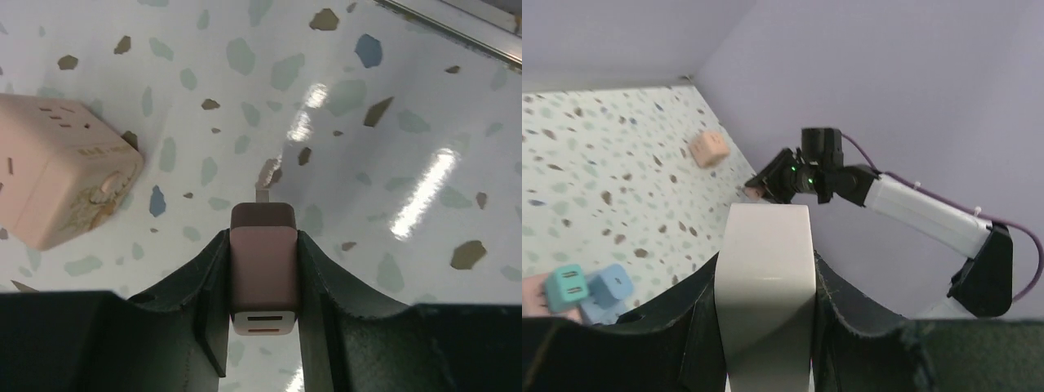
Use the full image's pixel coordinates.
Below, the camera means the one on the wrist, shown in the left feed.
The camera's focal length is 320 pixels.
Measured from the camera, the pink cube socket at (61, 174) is 141 millimeters away.
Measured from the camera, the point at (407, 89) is 157 millimeters away.
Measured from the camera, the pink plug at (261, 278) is 118 millimeters away.
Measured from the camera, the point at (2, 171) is 145 millimeters away.
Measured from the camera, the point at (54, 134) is 144 millimeters away.
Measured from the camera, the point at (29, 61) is 192 millimeters away.
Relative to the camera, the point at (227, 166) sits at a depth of 184 millimeters.
